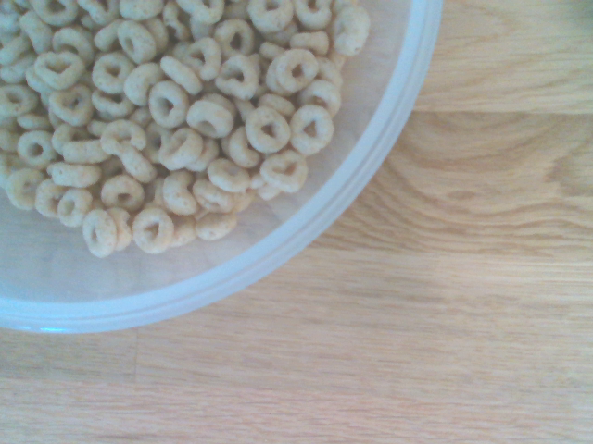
Input: depth of the spot at pixel (x=559, y=114)
I need it in mm. A rough figure will do. Digits only.
Output: 193
Input: How far do you reckon the spot at pixel (x=559, y=114) is from the spot at pixel (x=434, y=384)? I need it in mm. A rough figure will do. Digits only.
Output: 101
Input: Using depth, how far is the spot at pixel (x=536, y=292) from the spot at pixel (x=544, y=429)? I need it in mm. A rough figure will do. Digits only.
Output: 47
Input: What is the distance between the camera and the spot at pixel (x=434, y=384)? I need it in mm. A rough figure will do. Digits only.
Output: 191
Input: What's the camera depth reading for the spot at pixel (x=536, y=292)? I need it in mm. A rough figure will do. Digits only.
Output: 193
Input: distance from the spot at pixel (x=510, y=284) to the spot at pixel (x=344, y=364)? I need it in mm. A rough figure will do. Digits only.
Output: 63
Input: Estimate the distance between the camera and the spot at pixel (x=544, y=429). I need it in mm. A rough figure will do. Digits only.
Output: 193
